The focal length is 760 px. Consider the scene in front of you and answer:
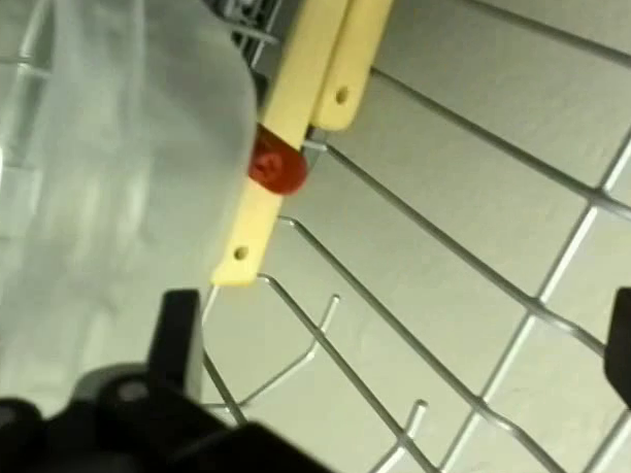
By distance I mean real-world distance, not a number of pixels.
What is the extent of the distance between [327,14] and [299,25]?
0.012 meters

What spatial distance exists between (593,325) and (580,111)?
0.110m

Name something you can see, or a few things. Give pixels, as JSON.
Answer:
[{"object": "clear plastic container", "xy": [70, 134]}]

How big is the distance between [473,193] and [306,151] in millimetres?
123

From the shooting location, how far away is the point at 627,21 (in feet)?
1.268

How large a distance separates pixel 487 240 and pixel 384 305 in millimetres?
80

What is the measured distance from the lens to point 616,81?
387 millimetres

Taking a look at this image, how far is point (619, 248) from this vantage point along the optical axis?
37.8 cm

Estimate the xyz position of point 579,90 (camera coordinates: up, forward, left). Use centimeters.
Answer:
(7.6, 40.2, -13.6)

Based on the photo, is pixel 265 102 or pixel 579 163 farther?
pixel 579 163

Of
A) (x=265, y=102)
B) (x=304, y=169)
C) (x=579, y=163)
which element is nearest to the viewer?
(x=304, y=169)

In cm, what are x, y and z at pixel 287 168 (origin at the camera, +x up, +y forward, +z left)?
(2.0, 21.8, 0.8)

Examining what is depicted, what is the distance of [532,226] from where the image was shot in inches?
16.25

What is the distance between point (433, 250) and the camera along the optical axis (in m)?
0.456

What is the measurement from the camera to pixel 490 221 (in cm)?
43.1

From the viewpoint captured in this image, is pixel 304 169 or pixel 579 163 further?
pixel 579 163

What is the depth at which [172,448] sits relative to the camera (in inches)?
3.81

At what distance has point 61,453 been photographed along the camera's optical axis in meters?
0.107
